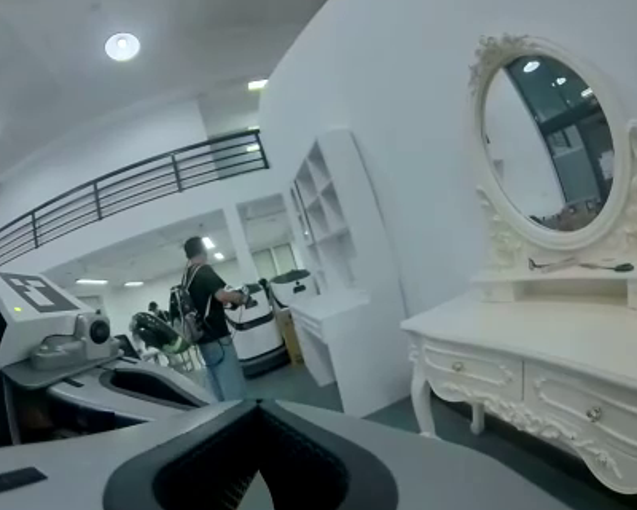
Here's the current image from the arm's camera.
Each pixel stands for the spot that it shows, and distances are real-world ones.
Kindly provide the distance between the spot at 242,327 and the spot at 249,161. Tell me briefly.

About 2.58 m, straight-line.

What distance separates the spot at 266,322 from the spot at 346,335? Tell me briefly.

Straight line: 1.36 m.

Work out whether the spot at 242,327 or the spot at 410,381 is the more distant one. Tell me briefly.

Farther: the spot at 242,327

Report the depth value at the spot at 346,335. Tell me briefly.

Roughly 1.45 m from the viewpoint.

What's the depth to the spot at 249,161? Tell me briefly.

Estimated at 3.61 m.

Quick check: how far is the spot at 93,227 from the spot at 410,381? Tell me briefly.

4.63 m or so.

